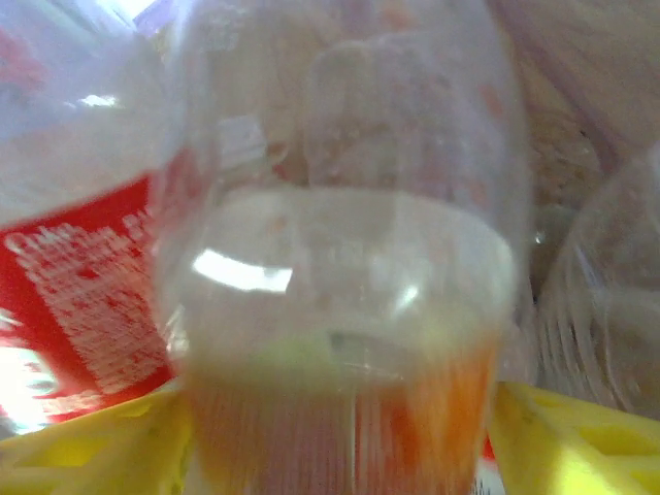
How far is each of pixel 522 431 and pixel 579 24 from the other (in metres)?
0.145

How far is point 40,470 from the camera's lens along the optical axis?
6.0cm

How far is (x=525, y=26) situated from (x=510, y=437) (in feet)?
0.469

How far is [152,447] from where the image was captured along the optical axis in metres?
0.075

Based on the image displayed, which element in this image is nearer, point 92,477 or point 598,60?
point 92,477

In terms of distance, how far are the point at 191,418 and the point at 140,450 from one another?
0.018m

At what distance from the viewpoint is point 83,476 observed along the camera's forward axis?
5.8 cm

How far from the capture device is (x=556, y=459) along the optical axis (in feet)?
0.214

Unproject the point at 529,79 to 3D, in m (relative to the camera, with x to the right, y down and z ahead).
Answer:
(0.085, -0.072, 0.171)

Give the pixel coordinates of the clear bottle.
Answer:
(340, 258)

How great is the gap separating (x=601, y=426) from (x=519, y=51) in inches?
5.69

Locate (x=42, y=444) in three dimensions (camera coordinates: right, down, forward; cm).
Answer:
(-5.0, 3.4, 6.8)

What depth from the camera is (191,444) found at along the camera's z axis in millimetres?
91

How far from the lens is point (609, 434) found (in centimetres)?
7.0

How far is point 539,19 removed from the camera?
0.473 feet

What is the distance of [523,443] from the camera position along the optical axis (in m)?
0.077
